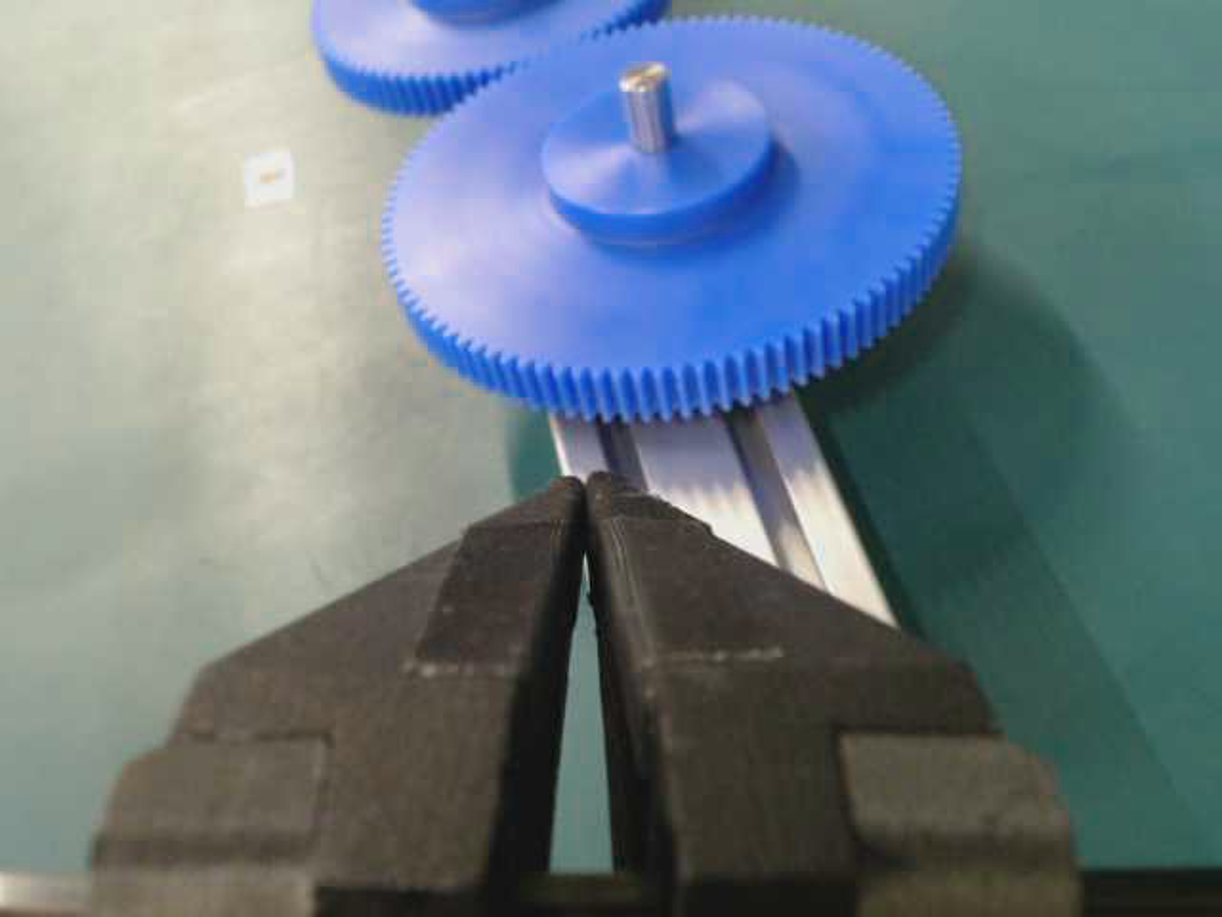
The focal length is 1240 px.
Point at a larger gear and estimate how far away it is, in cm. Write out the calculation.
Position in the image: (669, 268)
Edges: (383, 244), (959, 192)
Size in the image = √((959 − 383)² + (244 − 192)²) = 578 px
Physical size ≈ 14.6 cm
Distance from the camera = focal length × physical size / size in the image = 1240 × 14.6 / 578 = 31.3 cm
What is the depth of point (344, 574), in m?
0.32
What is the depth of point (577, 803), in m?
0.27
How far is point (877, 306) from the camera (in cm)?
28.4
